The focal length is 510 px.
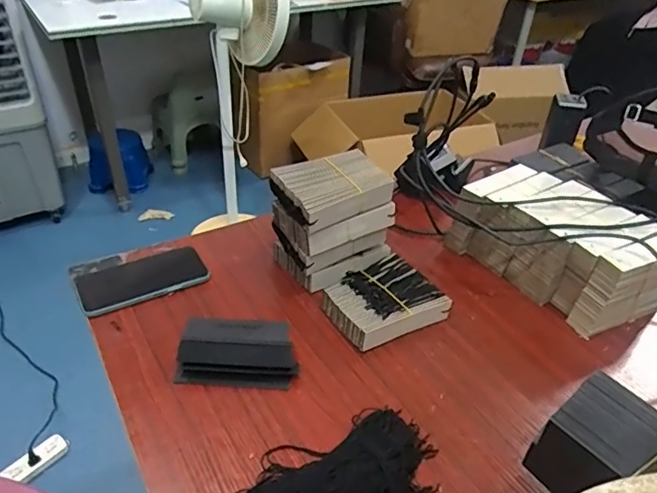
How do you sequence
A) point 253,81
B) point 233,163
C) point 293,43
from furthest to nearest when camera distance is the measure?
point 293,43, point 253,81, point 233,163

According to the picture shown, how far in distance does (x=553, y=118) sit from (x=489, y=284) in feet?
1.346

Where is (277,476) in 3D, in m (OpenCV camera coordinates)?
(-0.047, 0.211, 0.471)

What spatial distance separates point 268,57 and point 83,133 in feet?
3.877

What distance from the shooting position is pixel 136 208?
86.45 inches

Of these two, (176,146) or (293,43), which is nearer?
(176,146)

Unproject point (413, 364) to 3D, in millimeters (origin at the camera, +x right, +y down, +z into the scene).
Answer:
(97, 135, 596)

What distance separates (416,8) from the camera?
229.6cm

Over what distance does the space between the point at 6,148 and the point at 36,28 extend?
51.9cm

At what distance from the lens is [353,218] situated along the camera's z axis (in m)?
0.640

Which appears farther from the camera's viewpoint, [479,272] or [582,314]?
[479,272]

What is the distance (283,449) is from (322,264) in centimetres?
24.3

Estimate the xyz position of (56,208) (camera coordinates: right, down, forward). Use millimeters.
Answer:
(-1159, -162, 2134)

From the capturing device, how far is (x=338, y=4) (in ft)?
6.796

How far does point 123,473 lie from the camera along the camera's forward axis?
1.201m

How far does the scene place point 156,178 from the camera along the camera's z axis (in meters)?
2.363

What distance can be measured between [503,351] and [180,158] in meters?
1.958

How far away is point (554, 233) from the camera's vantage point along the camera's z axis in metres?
0.642

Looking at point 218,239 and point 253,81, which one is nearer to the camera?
point 218,239

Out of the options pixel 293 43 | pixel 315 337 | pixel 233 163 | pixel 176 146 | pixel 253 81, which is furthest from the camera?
pixel 293 43

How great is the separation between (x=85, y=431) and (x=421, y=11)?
6.910 ft

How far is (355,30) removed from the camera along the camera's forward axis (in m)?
2.223

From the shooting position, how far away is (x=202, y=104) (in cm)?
219.8
